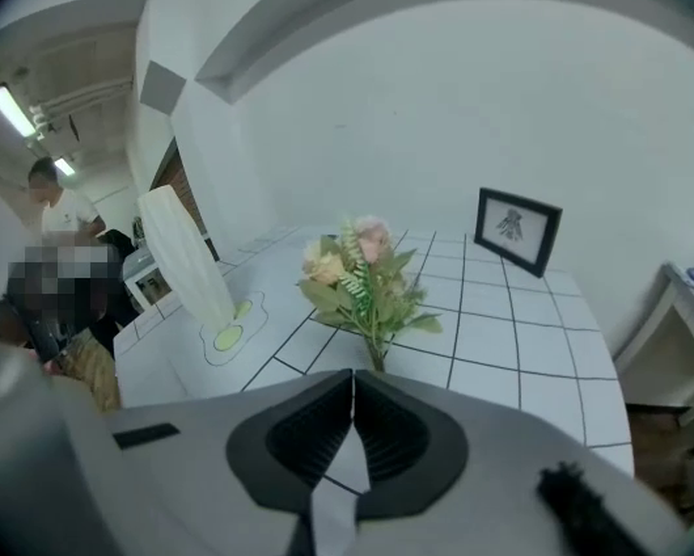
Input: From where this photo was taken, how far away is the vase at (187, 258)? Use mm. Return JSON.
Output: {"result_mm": 211}
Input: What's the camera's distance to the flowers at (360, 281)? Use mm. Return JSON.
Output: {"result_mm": 183}
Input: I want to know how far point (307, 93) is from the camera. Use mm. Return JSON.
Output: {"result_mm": 486}
